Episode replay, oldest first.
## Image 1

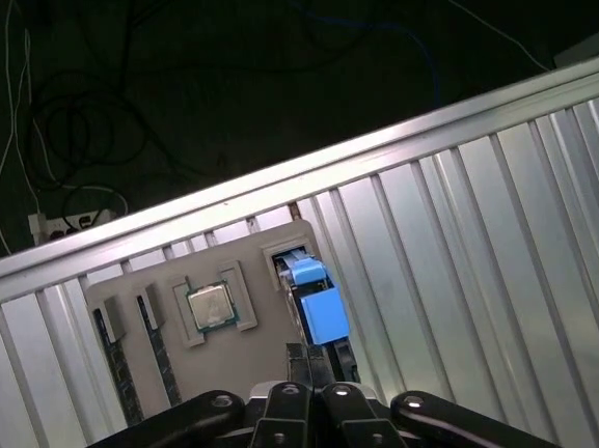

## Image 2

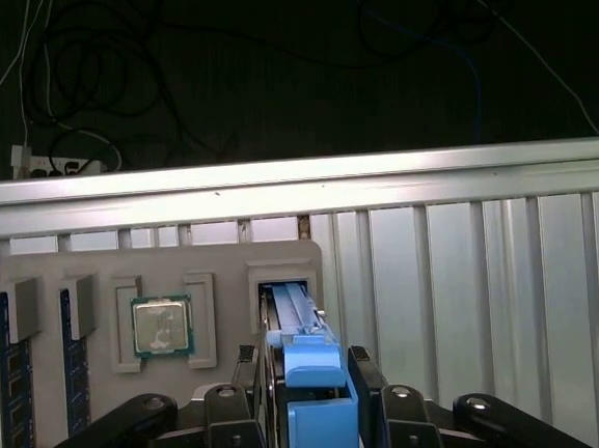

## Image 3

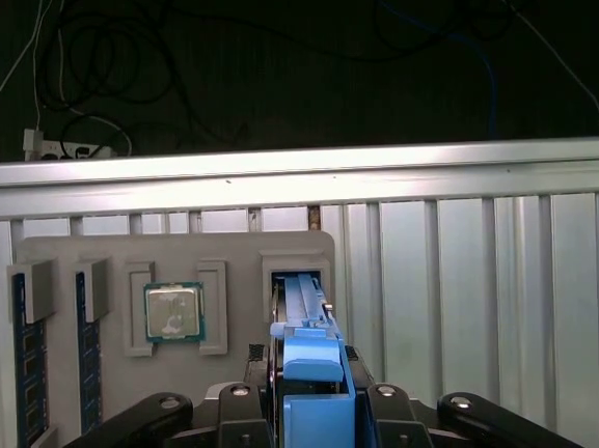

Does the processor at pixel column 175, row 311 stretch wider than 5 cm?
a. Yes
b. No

b.

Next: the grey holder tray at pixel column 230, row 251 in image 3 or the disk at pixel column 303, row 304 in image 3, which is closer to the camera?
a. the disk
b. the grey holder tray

a.

